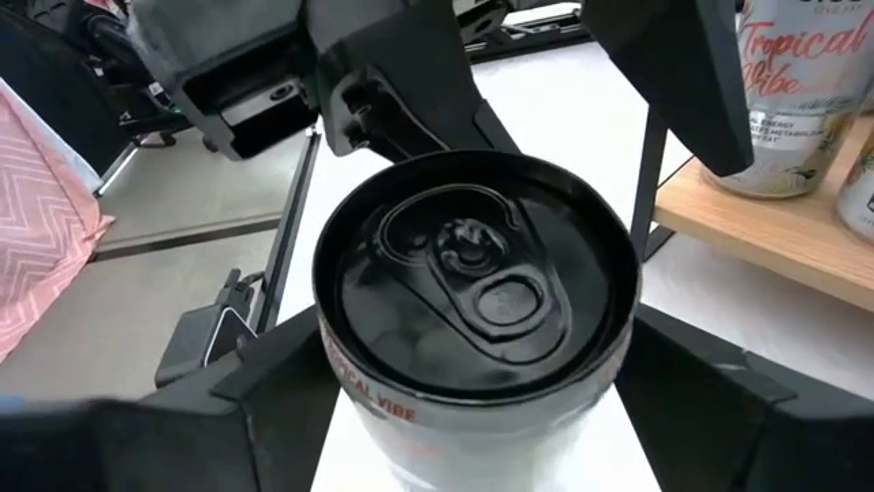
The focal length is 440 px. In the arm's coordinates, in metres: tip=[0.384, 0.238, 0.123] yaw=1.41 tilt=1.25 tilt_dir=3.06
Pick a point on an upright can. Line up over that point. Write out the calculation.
Upright can: at (477, 295)
Spot straight below the gripper: (478, 318)
Offset right in the image: about 0.003 m
Offset up in the image: about -0.020 m, ignoring height (the point only appears above the landing spot because of the viewpoint)
Image right, in the arm's axes = (cos(yaw), sin(yaw)) = (cos(1.41), sin(1.41)) = (0.160, 0.987)
Image up, in the arm's axes = (-sin(yaw), cos(yaw)) = (-0.987, 0.160)
Move = offset right * image right + offset up * image up = 0.003 * (0.160, 0.987) + (-0.020) * (-0.987, 0.160) = (0.020, 0.000) m
New position = tip + move = (0.384, 0.238) + (0.020, 0.000) = (0.404, 0.238) m
Length of the move = sqrt(0.020^2 + 0.000^2) = 0.02000 m
Lined up to begin with (within 0.02 m)? 0.02000 >= 0.02, so no
